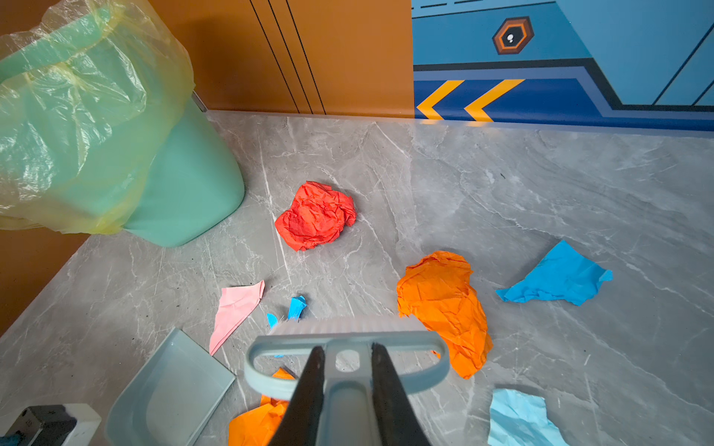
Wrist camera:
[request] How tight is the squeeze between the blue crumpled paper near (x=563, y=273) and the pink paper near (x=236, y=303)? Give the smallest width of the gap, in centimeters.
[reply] 29.4
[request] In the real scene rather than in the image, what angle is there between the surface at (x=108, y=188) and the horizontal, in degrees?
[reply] 64
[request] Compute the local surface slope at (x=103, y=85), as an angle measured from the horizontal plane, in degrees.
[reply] 68
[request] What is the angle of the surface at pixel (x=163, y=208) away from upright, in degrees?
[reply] 11
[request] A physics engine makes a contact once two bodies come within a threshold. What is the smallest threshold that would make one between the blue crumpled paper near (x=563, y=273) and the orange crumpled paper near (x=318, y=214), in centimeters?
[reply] 19.1
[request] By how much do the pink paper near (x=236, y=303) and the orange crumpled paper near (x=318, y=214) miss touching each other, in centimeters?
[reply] 6.3
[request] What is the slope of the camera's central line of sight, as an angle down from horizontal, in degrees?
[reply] 56
